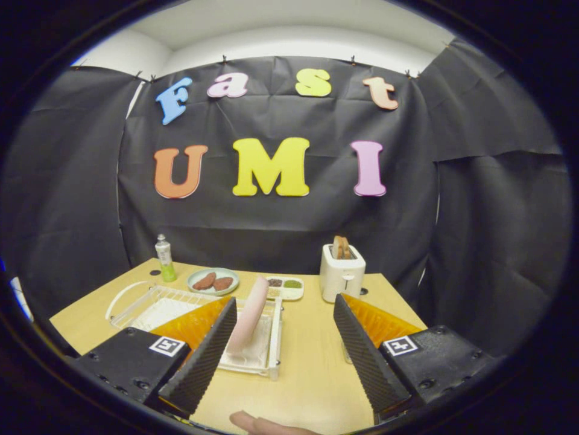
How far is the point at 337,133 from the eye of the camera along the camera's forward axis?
82.1 centimetres

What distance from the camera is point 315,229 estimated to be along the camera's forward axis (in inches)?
34.29

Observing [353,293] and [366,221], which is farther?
[366,221]

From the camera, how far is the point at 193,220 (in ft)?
2.819

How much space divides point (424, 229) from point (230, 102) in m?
1.249

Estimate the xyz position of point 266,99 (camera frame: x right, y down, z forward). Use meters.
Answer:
(-0.110, -0.670, 0.790)

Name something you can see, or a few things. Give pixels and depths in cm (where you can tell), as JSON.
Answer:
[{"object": "counter", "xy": [306, 363], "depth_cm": 30.5}, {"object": "pink plate", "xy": [248, 313]}, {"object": "dish rack", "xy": [170, 311], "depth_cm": 42.0}]

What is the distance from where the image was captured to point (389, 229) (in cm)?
87.2

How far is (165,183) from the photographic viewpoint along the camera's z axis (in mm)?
822

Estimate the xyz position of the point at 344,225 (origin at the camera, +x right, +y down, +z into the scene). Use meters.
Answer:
(0.254, 0.039, 0.873)

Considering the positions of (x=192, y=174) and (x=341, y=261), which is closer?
(x=341, y=261)

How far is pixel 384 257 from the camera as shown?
2.911 feet

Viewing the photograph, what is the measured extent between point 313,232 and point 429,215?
2.096 feet

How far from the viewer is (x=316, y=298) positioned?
24.26 inches

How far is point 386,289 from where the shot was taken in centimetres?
64.8

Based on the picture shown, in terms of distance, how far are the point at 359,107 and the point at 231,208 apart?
0.861m

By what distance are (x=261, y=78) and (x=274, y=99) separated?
0.663 ft
